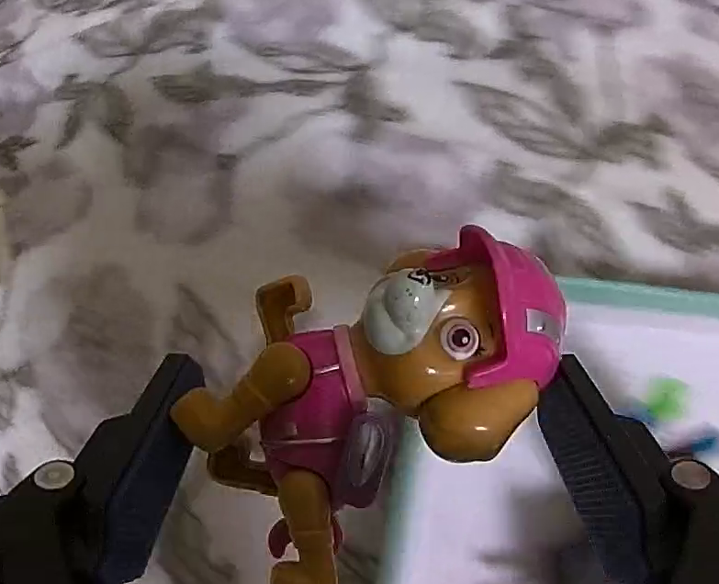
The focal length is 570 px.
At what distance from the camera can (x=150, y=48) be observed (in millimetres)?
246

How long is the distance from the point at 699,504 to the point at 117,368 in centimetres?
18.9

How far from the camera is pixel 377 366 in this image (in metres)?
0.10

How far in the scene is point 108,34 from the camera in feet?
0.78

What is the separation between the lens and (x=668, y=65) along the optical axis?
0.760ft

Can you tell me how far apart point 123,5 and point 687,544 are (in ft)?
1.07

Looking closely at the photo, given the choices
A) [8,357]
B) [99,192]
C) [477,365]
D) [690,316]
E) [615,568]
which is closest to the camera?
[615,568]

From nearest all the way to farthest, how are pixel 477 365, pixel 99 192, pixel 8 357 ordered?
pixel 477 365
pixel 8 357
pixel 99 192

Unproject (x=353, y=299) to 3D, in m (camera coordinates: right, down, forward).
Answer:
(-0.002, 0.003, 0.202)

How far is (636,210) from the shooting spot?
0.677ft

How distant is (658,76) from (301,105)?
172 mm

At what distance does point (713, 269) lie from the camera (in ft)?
0.65

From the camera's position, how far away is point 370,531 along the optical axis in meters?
0.17

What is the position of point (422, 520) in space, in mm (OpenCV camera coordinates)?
(20, 75, 173)

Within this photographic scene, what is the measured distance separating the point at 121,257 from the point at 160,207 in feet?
0.09

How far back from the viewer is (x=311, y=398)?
102 mm

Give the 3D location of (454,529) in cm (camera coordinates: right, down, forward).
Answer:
(3.1, 7.8, 17.1)

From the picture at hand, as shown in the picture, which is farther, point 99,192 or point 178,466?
point 99,192

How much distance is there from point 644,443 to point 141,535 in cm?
8.5

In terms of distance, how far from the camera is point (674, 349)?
185mm

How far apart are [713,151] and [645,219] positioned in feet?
0.19

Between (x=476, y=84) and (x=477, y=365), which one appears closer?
(x=477, y=365)
